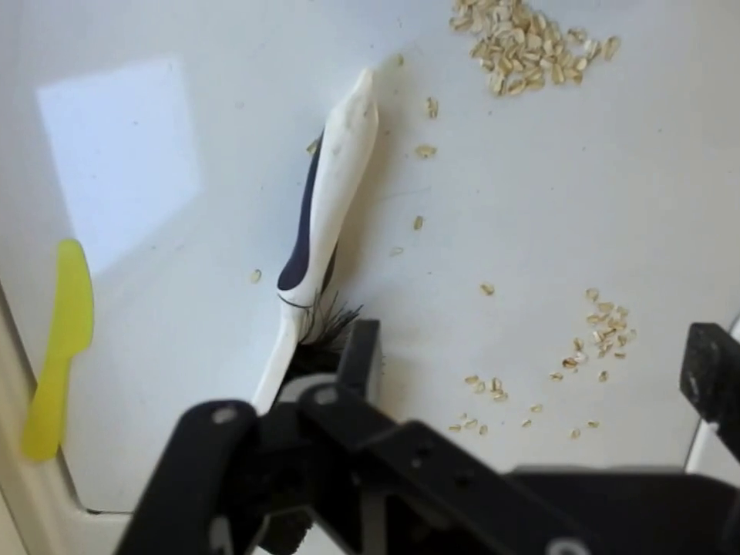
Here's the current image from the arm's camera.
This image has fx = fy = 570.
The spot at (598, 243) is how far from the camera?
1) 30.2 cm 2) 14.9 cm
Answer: 1
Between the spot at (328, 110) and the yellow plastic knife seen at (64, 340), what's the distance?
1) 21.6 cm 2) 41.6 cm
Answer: 1
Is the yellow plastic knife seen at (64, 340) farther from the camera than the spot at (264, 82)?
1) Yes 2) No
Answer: 1
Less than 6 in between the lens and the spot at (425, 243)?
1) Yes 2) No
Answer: 2
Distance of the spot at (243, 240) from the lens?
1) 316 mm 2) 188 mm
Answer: 1
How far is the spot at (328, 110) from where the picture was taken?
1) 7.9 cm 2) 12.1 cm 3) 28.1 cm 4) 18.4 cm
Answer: 3
